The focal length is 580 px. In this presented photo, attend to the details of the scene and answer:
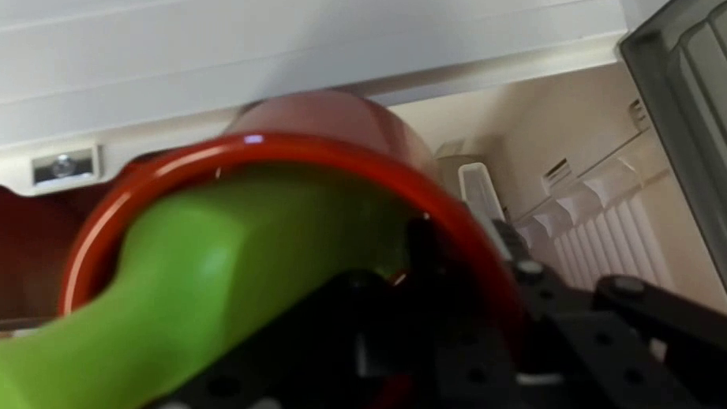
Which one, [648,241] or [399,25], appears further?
[648,241]

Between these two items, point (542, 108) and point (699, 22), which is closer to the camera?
point (699, 22)

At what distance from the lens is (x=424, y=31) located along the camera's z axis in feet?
0.60

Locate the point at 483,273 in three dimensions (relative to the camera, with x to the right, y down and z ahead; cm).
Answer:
(2.4, 1.4, 12.0)

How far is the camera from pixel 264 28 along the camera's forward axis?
0.585ft

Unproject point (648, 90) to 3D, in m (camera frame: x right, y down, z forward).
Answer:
(0.094, -0.038, 0.194)

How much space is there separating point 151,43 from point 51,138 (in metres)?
0.04

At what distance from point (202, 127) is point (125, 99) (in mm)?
24

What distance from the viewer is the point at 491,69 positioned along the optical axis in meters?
0.19

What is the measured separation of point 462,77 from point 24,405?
5.89 inches

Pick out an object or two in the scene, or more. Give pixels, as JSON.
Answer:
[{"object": "mug", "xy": [328, 120]}]

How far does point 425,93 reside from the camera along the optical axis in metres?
0.19

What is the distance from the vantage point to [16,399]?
8.3 centimetres

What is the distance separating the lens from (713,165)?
0.614ft

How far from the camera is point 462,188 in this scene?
0.36 metres

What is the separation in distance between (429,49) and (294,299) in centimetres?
9.5

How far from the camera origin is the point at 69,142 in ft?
0.56

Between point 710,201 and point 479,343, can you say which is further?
point 710,201
